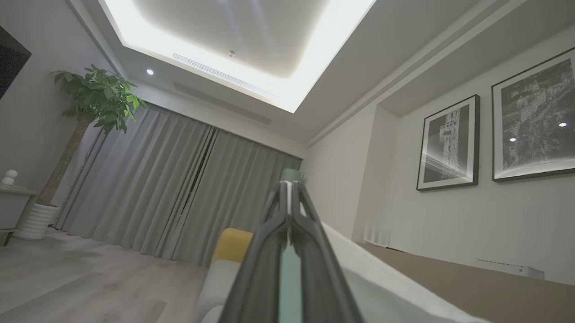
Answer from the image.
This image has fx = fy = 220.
Prompt: Camera distance of the point at (354,49) (feet)?
Response: 6.0 ft

Prompt: Is the point at (406,210) nearer the camera than the point at (43,202), or is it the reverse?
Response: the point at (406,210)

Prompt: What's the z-distance of the point at (486,89) from the camera (feet)?
Response: 4.4 ft

Prompt: Checking: how far is the point at (487,48) from my camera right now (feet)?
Response: 4.2 ft

